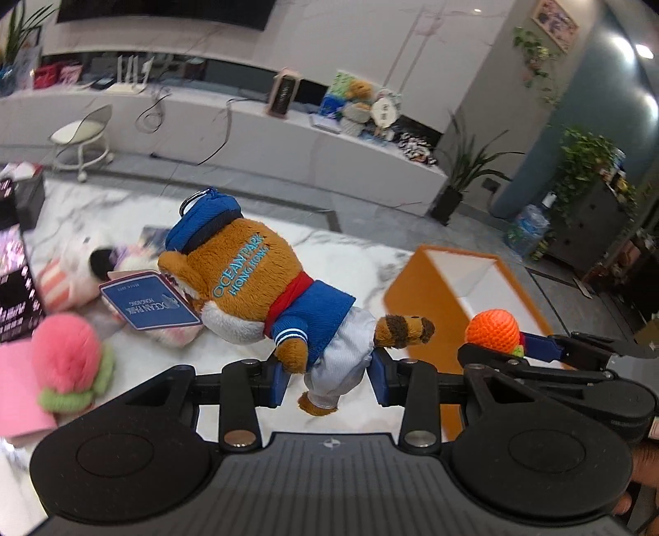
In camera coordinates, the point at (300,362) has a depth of 0.12 meters.
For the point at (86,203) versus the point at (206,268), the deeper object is the point at (86,203).
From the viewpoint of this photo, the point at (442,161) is 1.84 meters away.
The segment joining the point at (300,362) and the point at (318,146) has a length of 1.45 meters.
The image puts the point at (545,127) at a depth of 1.67 meters.
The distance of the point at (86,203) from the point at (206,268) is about 0.45 meters.
